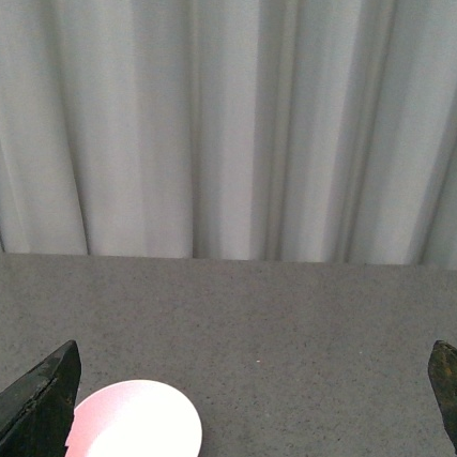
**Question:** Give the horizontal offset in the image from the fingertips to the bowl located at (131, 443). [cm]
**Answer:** Left: 8.6cm

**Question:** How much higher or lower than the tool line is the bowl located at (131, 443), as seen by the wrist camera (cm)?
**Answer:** Down: 29.3cm

